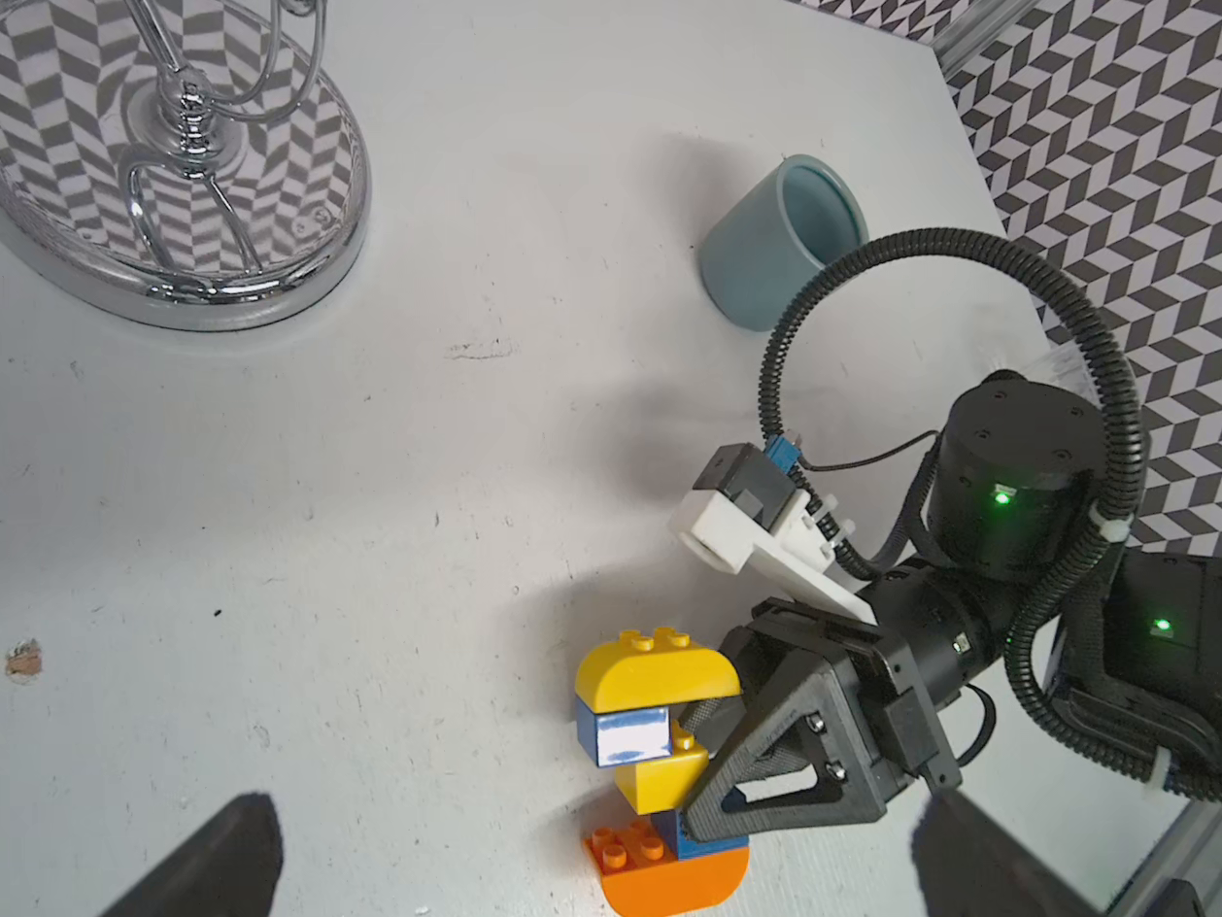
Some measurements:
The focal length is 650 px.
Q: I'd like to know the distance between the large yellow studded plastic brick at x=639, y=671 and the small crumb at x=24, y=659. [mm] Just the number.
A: 216
